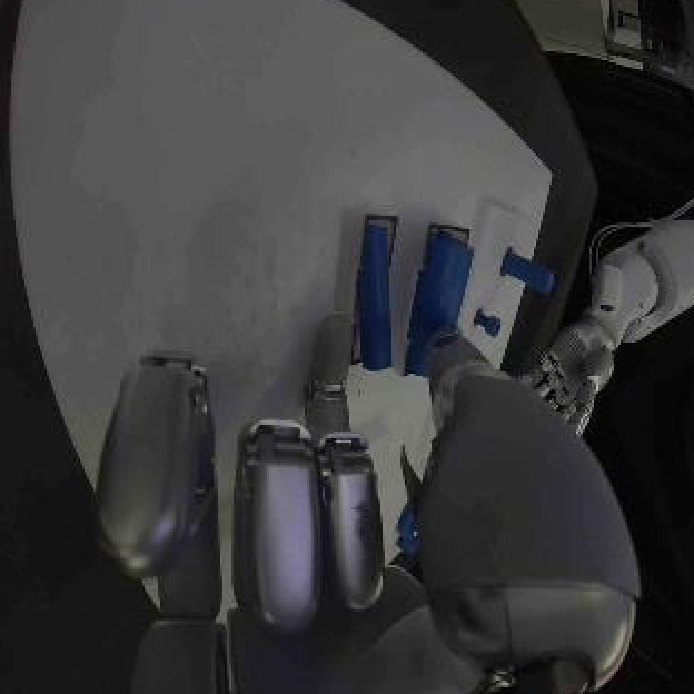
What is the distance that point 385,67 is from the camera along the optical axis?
11.3 cm

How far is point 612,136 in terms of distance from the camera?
76.9 cm

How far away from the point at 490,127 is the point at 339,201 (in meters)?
0.131

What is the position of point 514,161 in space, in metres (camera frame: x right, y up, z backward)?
(0.132, 0.126, -0.206)

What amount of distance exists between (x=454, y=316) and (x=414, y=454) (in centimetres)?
13.7

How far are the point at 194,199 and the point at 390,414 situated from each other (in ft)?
0.530

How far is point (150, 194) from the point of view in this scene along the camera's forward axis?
77 millimetres

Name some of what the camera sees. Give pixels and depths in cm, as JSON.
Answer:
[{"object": "bar", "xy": [374, 290], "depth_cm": 12.9}]

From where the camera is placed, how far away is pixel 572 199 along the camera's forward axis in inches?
14.01

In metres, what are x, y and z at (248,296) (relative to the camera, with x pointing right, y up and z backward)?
(-0.037, 0.016, -0.111)

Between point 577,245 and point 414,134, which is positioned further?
point 577,245

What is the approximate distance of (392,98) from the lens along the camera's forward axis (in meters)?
0.121

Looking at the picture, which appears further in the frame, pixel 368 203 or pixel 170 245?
pixel 368 203

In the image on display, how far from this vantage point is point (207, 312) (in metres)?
0.102

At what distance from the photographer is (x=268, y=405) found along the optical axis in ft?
0.437

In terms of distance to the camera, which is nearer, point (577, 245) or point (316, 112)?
point (316, 112)

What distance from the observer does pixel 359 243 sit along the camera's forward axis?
0.449 ft

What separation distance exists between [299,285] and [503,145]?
17.9 cm
